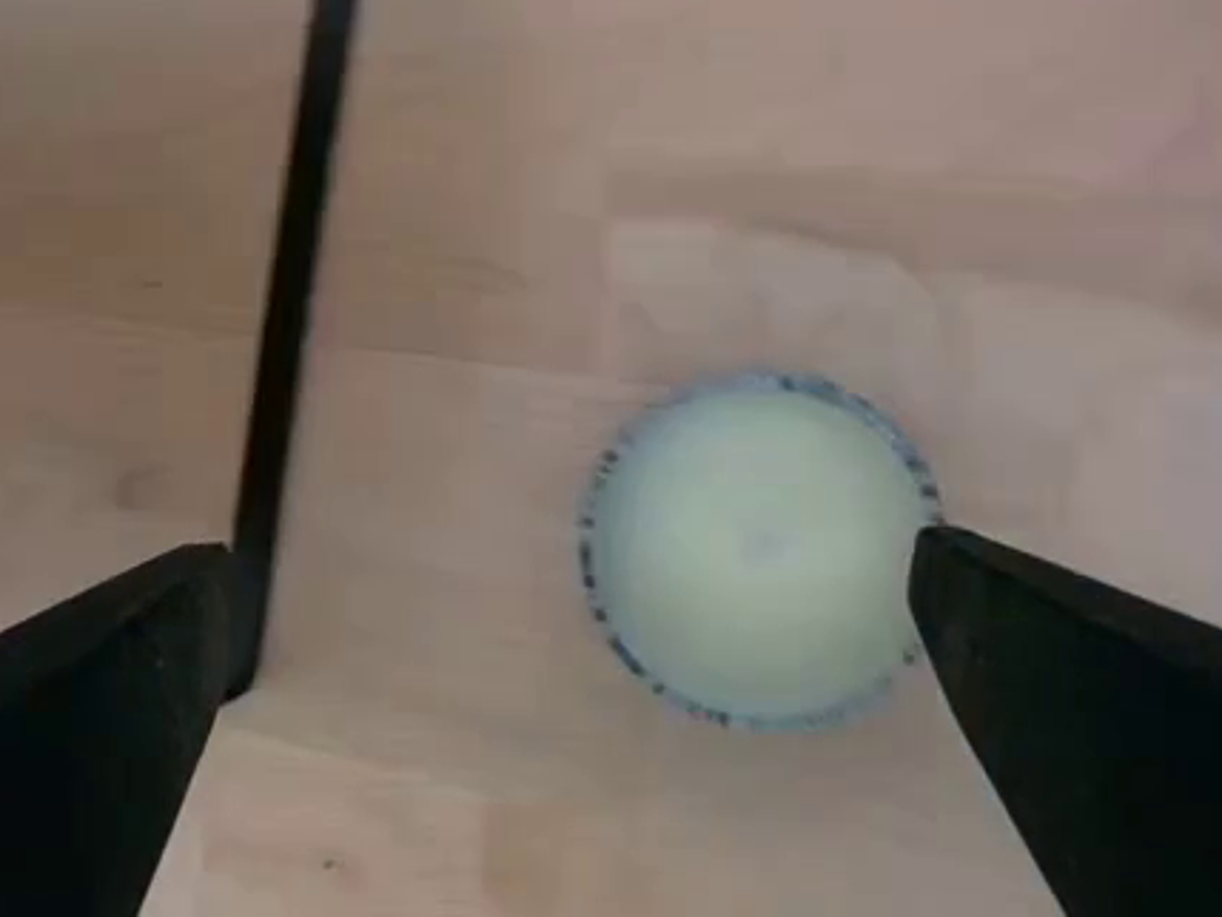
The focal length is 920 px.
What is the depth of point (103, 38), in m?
0.244
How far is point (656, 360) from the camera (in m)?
0.195
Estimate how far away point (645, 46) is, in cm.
19.8
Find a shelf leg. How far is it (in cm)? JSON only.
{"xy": [294, 263], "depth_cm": 22.3}
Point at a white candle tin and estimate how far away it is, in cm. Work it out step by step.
Position in the image: (759, 548)
Endpoints: (740, 726), (772, 374)
Size in pixels = sqrt((772 - 740)^2 + (726 - 374)^2) = 353 px
Actual size: about 6.0 cm
Distance from the camera = focal length * actual size / size in pixels = 920 * 6.0 / 353 = 15.6 cm
